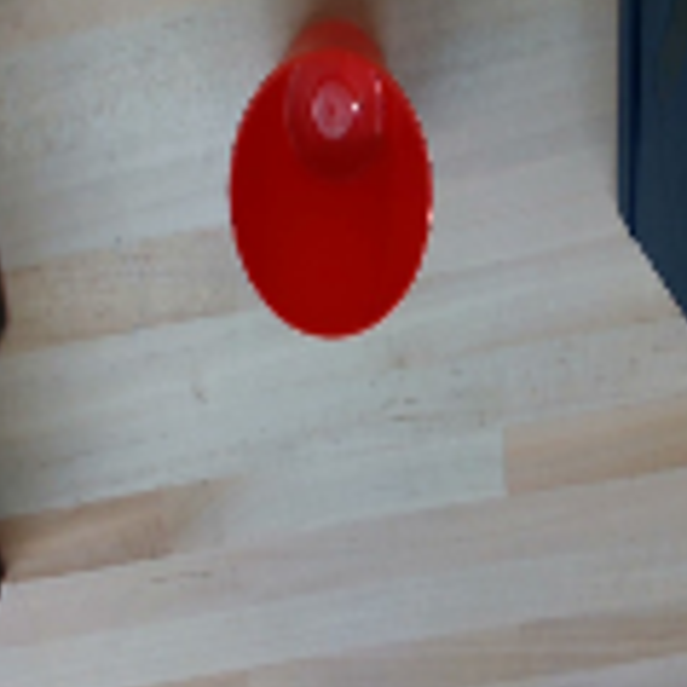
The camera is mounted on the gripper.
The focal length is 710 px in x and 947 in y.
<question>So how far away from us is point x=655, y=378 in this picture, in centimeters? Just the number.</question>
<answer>37.2</answer>
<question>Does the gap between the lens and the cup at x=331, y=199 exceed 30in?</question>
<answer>No</answer>
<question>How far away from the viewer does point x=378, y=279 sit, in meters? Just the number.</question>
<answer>0.280</answer>
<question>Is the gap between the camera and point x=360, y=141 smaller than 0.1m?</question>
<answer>No</answer>
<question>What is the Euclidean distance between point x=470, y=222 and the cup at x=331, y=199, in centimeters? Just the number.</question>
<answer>7.0</answer>
